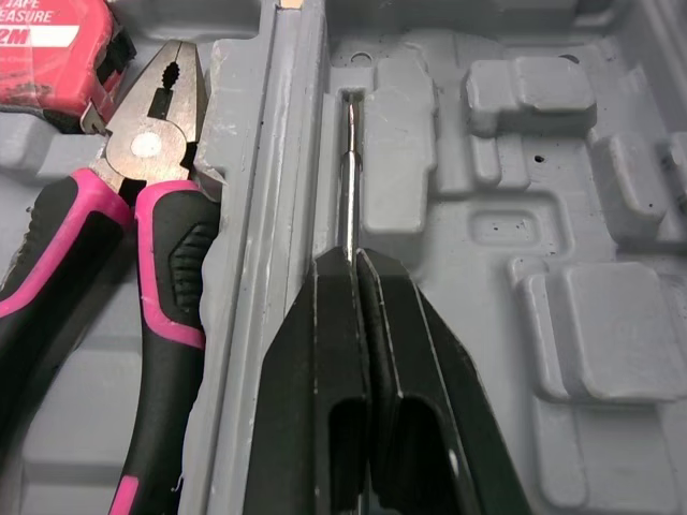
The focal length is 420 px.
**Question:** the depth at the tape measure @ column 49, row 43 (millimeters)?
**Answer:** about 123 mm

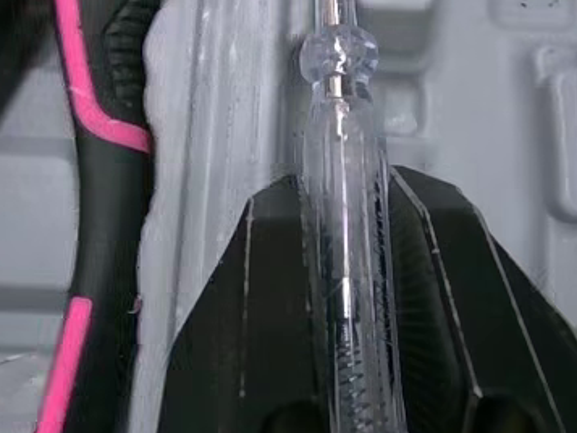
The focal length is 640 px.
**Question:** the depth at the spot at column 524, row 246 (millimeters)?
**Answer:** about 124 mm

